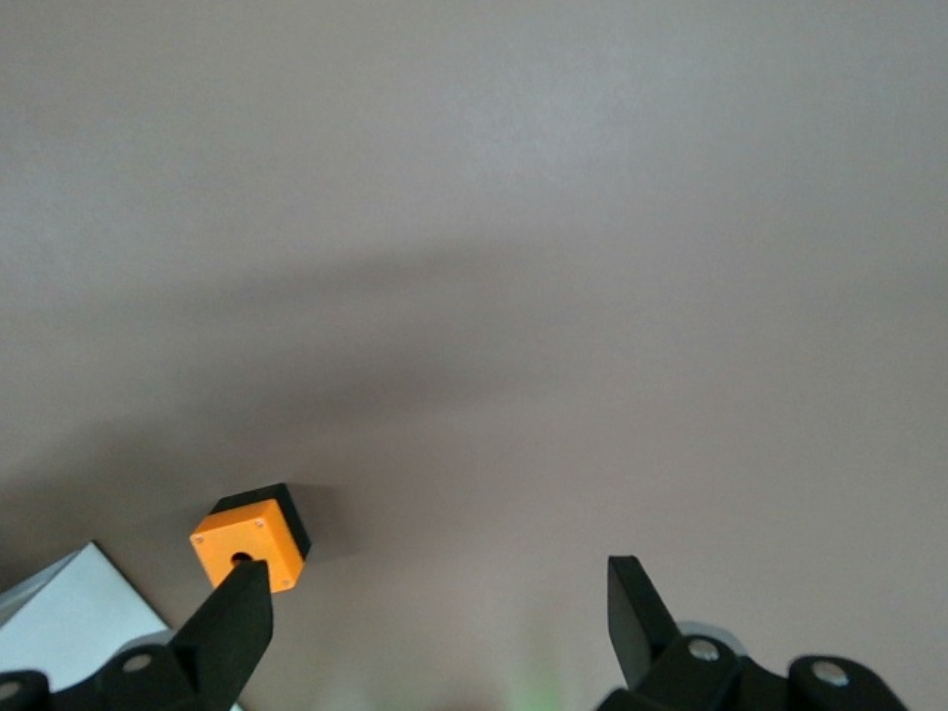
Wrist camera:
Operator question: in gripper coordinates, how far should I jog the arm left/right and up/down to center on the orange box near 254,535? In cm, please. In the gripper's own frame, pointing the fingers straight at the orange box near 254,535 calls for a shift of 18.4 centimeters to the left and 13.6 centimeters down.
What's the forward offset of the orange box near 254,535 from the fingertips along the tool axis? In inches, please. Roughly 12.9 inches.
